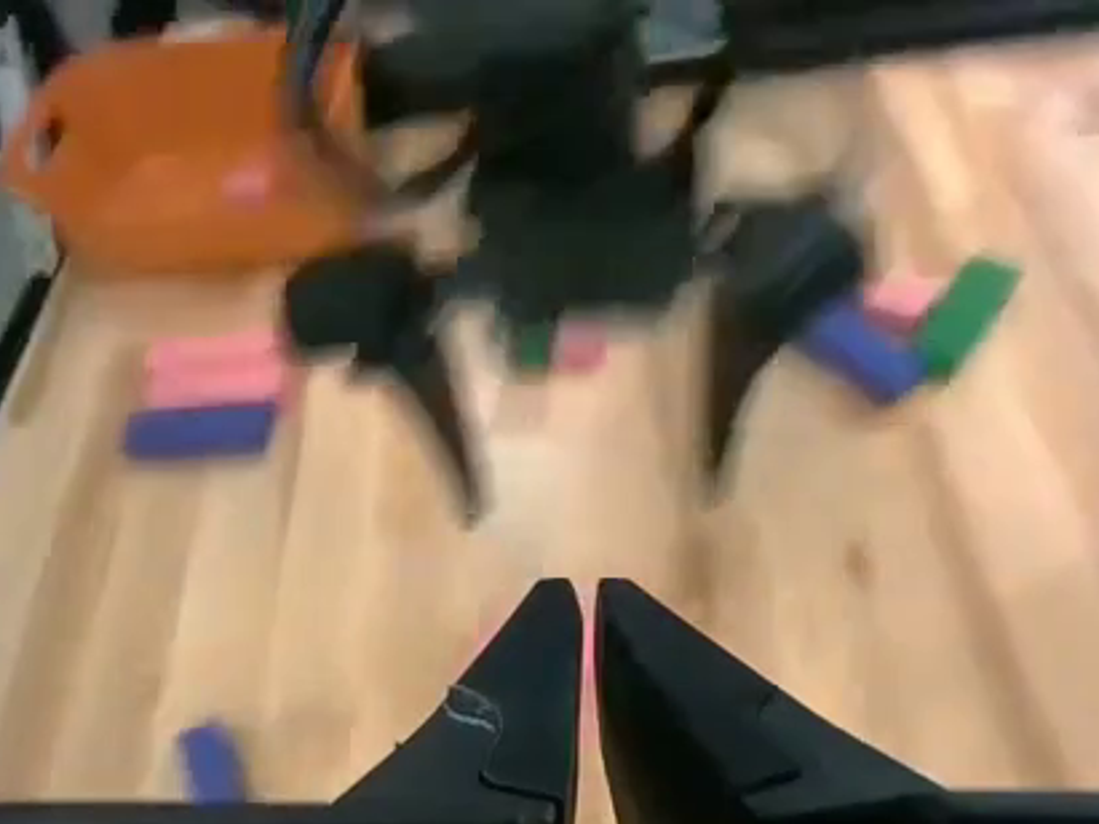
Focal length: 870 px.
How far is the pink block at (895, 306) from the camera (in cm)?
42.2
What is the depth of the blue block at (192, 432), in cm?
47.3
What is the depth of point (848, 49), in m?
0.565
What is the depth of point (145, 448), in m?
0.449
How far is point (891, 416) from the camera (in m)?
0.406
